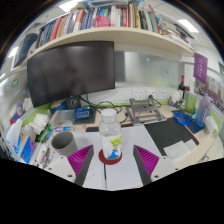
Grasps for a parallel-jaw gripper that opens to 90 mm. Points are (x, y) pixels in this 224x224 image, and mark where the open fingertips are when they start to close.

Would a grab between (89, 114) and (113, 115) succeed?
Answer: No

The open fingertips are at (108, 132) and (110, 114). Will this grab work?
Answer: Yes

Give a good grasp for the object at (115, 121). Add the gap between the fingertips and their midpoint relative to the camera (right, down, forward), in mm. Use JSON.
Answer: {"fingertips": [[93, 120], [125, 122]], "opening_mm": 88, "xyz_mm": [-9, 26, 234]}

